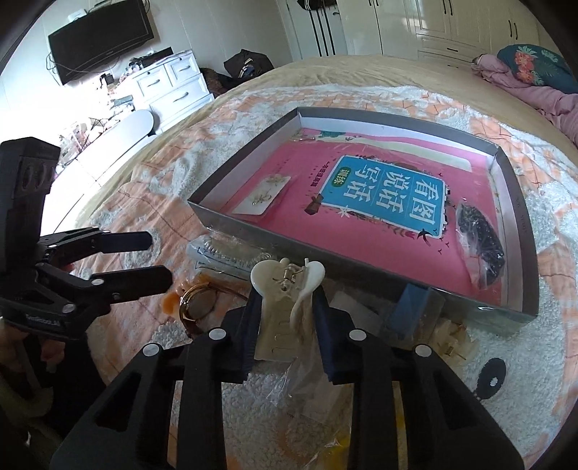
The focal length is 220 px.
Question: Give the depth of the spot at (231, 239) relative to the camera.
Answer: Roughly 202 millimeters from the viewpoint.

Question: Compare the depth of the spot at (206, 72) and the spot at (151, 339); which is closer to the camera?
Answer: The spot at (151, 339) is nearer the lens.

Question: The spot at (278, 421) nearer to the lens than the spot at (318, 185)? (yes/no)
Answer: yes

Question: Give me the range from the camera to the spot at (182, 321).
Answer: 142 millimeters from the camera.

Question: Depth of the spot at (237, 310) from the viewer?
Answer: It's about 95 millimeters away.

